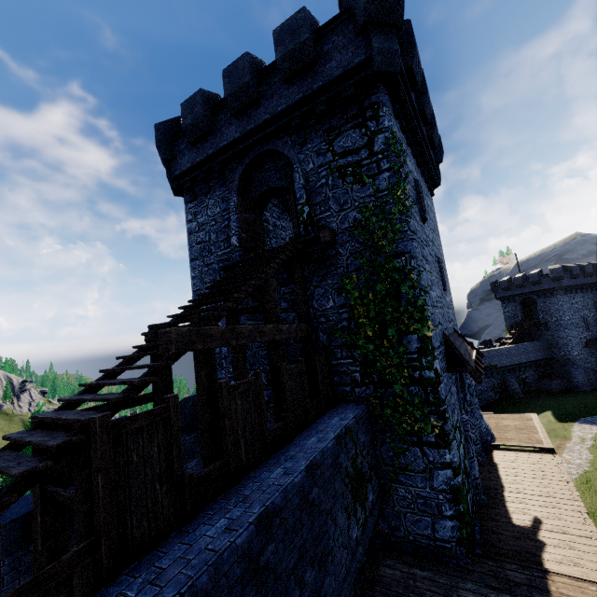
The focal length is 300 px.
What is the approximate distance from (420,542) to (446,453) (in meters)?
2.63

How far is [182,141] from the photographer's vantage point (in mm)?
13750

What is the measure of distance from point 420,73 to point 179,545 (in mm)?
15334

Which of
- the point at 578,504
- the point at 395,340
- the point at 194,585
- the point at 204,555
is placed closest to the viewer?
the point at 194,585

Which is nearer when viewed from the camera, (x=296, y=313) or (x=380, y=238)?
(x=380, y=238)

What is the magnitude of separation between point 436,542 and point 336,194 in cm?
1056

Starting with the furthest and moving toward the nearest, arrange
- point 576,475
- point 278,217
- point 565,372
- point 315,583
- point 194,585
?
point 565,372 → point 576,475 → point 278,217 → point 315,583 → point 194,585

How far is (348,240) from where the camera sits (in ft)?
31.9

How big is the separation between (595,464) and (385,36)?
30.1m

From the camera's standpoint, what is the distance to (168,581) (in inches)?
120

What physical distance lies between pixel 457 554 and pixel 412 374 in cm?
467

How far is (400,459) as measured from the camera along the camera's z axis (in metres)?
8.62

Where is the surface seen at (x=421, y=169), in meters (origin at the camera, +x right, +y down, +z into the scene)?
(5.81, -6.12, 14.14)

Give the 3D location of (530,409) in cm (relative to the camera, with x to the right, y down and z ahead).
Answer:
(2805, 1338, 3612)

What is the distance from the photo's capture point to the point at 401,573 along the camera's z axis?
7.58 metres

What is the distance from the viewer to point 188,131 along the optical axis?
1287cm

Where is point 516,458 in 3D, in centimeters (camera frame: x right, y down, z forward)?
(935, 687, 1281)

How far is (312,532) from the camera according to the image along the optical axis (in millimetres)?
5043

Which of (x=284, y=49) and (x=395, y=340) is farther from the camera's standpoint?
(x=284, y=49)

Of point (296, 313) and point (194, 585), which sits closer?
point (194, 585)

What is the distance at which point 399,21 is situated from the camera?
9086mm

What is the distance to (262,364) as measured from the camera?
11.4 m

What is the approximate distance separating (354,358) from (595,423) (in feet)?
113
